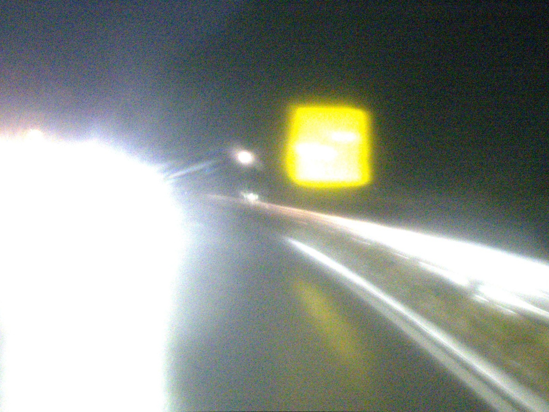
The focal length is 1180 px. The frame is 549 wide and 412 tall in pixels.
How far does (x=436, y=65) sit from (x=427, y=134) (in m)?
2.59

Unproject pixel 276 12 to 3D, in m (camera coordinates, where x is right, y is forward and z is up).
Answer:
(0.07, 44.49, 7.27)

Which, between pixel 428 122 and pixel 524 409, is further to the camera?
pixel 428 122

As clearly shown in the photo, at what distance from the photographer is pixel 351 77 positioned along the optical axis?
44704 mm

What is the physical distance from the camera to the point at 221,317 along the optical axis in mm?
44674

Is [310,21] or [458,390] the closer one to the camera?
[458,390]

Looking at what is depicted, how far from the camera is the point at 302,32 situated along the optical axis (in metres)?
44.6

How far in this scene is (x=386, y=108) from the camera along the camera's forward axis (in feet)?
147

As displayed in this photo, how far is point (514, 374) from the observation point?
900 cm

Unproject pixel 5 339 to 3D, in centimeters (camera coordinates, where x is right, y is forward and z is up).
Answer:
(-275, 1205, -135)

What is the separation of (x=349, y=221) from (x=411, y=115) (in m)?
4.64

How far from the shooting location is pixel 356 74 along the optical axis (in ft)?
147

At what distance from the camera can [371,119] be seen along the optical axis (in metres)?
44.9

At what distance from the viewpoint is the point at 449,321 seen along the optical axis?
12.2 meters

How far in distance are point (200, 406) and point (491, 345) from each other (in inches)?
127

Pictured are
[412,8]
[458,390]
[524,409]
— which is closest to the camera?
[524,409]

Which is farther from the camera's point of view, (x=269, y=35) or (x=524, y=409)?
(x=269, y=35)

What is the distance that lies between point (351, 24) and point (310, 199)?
6.77m

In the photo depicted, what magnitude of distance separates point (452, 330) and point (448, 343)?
363 mm

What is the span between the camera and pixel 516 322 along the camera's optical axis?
10865mm

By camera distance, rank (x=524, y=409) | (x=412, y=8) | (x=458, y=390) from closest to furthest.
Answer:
(x=524, y=409), (x=458, y=390), (x=412, y=8)

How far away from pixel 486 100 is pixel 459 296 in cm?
1623

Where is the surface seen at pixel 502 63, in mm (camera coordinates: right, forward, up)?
(5534, 28539, 3432)
